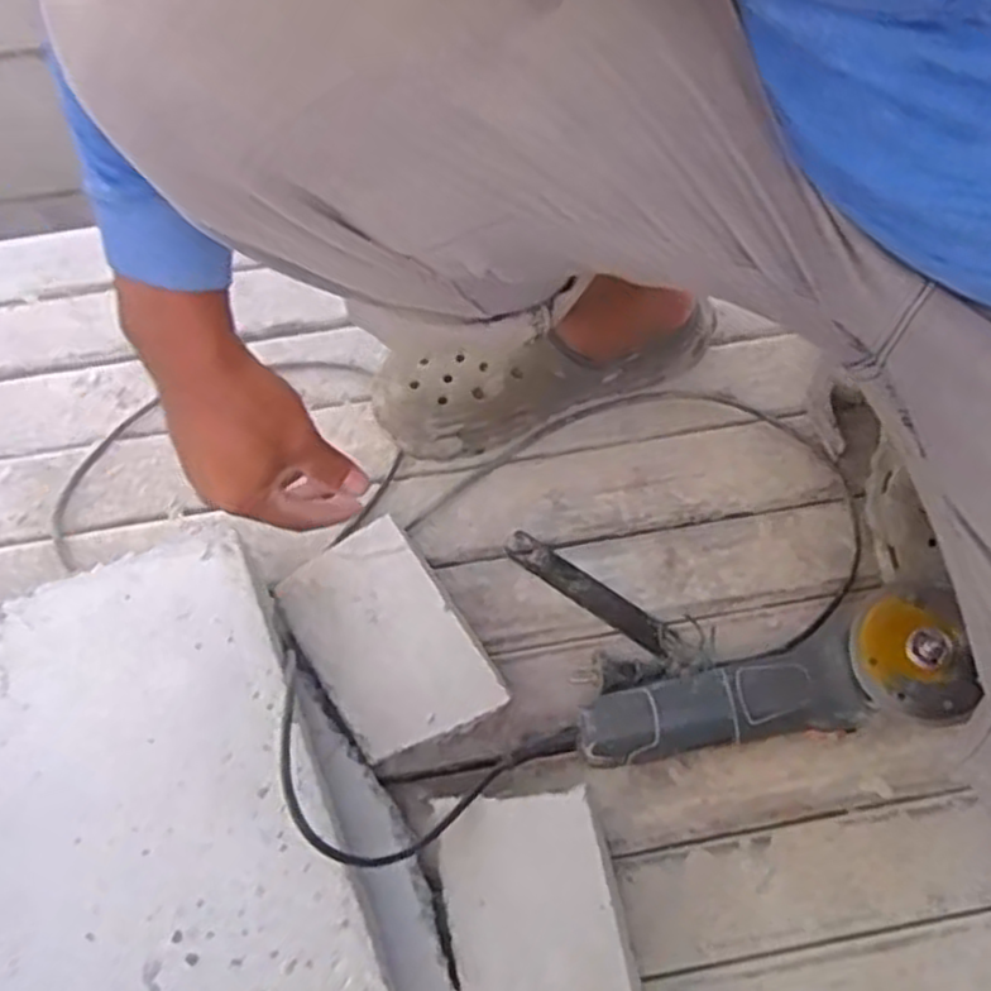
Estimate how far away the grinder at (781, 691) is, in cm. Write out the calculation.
Edge pixels: (579, 716), (974, 663)
Real span ~ 28.1 cm
Apparent span = sqrt((974 - 579)**2 + (716 - 663)**2) = 399 px
Focal length ~ 910 px
Depth = focal length * real span / apparent span = 910 * 28.1 / 399 = 64.1 cm
